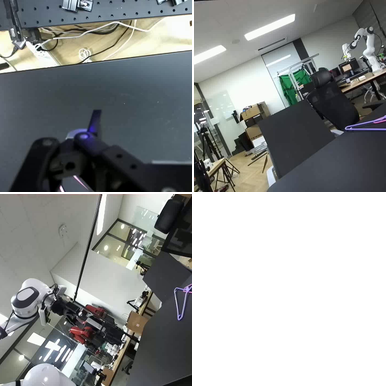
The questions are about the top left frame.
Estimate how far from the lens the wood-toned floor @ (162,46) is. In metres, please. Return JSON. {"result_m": 1.352}
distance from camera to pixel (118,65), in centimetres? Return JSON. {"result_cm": 55.8}
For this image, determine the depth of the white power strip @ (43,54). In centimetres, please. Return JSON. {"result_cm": 140.9}
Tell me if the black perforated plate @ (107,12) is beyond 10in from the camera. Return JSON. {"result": true}
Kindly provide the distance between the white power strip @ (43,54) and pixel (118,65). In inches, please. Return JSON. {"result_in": 38.0}
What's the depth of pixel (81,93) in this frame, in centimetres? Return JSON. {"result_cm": 59.1}
